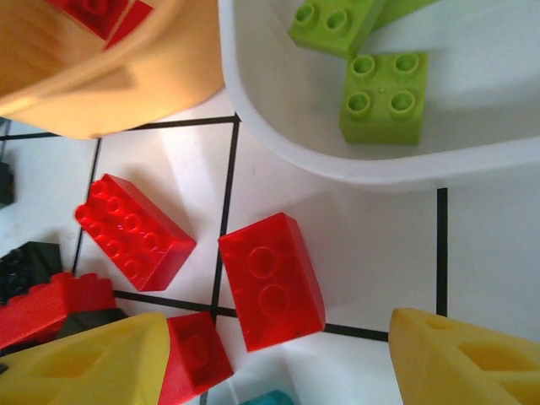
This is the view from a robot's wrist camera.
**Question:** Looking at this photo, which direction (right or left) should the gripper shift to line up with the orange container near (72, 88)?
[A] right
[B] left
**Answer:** [B]

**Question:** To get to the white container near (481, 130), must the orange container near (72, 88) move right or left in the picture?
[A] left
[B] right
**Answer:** [B]

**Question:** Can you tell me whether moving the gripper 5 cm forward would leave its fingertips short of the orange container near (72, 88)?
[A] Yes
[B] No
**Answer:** [A]

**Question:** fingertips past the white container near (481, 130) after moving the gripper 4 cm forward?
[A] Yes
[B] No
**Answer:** [B]

